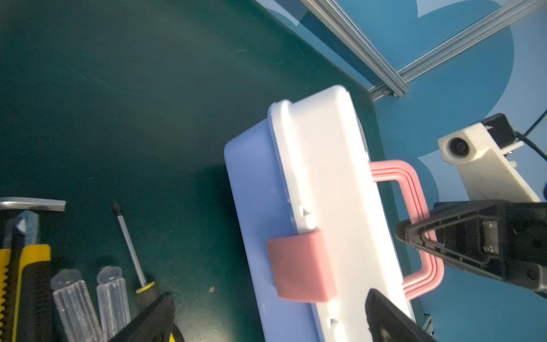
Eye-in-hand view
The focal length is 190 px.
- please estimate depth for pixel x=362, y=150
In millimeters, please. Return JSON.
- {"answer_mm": 134}
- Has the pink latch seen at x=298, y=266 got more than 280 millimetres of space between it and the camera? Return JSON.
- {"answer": false}
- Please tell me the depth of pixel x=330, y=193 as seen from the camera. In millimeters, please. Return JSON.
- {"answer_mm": 138}
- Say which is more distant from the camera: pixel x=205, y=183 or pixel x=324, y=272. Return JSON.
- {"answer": "pixel x=205, y=183"}
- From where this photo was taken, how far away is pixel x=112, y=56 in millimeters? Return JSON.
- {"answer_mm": 188}
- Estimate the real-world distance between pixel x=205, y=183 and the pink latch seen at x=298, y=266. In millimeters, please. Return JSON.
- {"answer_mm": 137}
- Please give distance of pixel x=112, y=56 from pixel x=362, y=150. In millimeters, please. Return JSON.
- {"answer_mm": 245}
